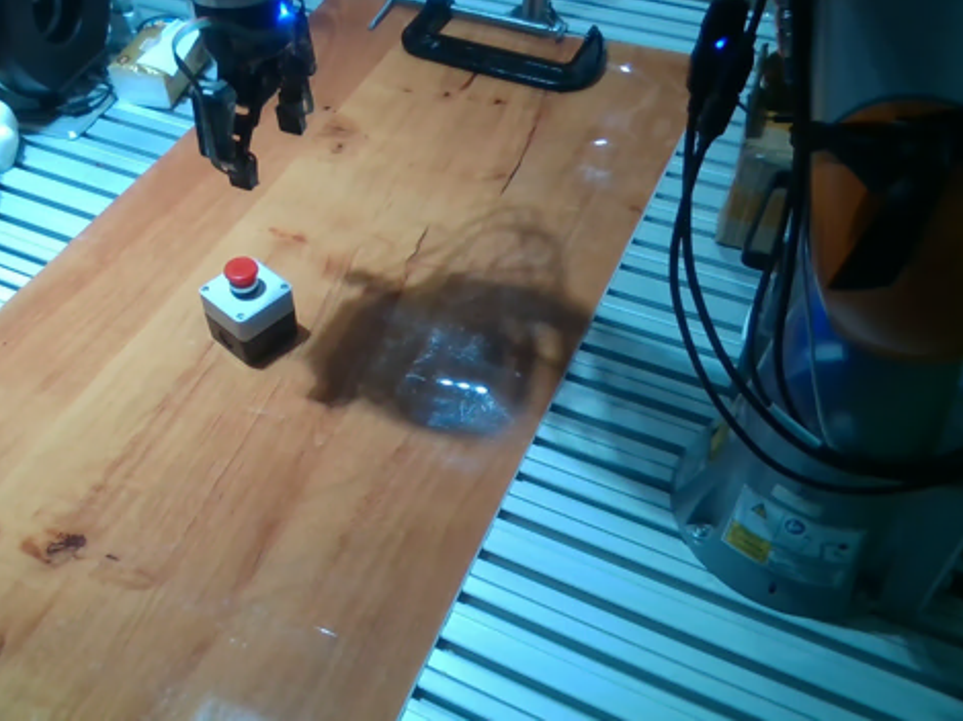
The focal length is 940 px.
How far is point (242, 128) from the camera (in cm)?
77.3
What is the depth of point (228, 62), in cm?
73.7
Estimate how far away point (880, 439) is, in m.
0.649
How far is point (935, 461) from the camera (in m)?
0.656
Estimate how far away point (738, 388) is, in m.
0.722
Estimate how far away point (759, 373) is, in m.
0.702
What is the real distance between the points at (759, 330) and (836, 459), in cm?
11.6
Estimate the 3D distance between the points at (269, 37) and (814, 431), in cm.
49.6
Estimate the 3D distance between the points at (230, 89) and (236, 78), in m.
0.010
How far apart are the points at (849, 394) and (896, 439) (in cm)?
4.2
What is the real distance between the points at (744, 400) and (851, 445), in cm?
8.3
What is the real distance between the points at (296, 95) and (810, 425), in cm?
50.4
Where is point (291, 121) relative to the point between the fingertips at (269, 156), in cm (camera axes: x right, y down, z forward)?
1.8, -3.6, 1.8
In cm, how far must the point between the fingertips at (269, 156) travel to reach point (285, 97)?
5.5
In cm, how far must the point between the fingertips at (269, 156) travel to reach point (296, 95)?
5.9
